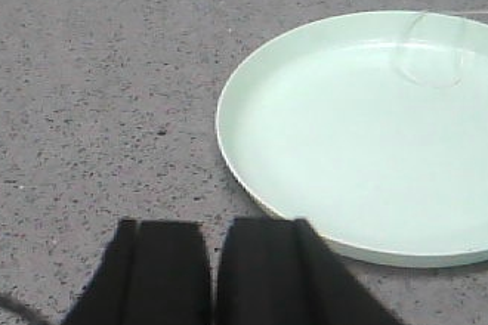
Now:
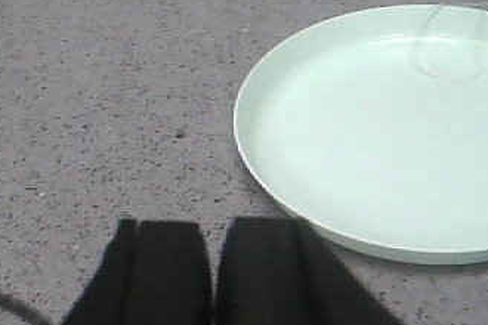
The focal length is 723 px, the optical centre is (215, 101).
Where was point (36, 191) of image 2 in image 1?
[15, 184]
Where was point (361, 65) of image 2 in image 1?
[343, 69]
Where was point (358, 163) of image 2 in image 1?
[338, 165]
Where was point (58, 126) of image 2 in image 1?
[39, 119]
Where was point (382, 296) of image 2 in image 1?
hidden
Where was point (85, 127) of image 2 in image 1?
[66, 122]
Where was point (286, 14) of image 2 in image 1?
[271, 15]
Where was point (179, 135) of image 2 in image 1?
[161, 132]
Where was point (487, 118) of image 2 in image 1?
[465, 125]
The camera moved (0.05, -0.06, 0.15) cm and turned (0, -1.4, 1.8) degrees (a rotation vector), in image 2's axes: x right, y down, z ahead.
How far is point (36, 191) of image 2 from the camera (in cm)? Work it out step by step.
Match in image 1: (15, 184)
Lens distortion: small
With the camera's turn undone = (15, 184) rotated by (0, 1.4, -1.8) degrees = (37, 189)
Disparity in y = 189 - 191 = -2 px, too small to triangulate
Depth by eye: about 37.3 cm
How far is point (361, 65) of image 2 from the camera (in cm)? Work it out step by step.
Match in image 1: (343, 69)
Lens distortion: small
With the camera's turn undone = (343, 69) rotated by (0, 1.4, -1.8) degrees = (360, 65)
Disparity in x = 360 - 361 = -1 px, too small to triangulate
Depth by eye: about 41.5 cm
